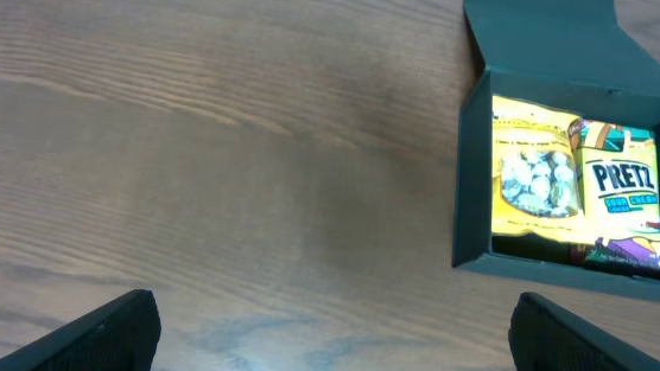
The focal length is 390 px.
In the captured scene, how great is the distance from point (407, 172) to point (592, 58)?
0.772 feet

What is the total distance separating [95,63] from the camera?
450mm

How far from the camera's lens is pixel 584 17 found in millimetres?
493

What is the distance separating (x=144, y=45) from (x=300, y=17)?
0.194m

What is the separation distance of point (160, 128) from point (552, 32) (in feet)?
1.540

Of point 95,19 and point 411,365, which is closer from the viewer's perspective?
point 411,365

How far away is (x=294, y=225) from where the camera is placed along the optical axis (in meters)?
0.390

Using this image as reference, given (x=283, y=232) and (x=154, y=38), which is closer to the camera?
(x=283, y=232)

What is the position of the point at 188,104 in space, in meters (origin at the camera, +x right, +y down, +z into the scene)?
(-0.160, -0.091, 0.434)

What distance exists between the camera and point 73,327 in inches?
2.86

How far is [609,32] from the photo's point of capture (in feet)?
1.537

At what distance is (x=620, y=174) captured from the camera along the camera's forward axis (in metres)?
0.378

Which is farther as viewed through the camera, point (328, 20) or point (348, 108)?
point (328, 20)

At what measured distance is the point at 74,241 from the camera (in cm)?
37.9

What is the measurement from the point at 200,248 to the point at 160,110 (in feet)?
0.544

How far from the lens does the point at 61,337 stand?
0.226 feet

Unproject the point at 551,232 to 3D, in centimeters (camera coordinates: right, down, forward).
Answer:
(20.6, 4.4, 35.6)

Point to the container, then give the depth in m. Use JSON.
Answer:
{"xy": [471, 177], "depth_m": 0.370}
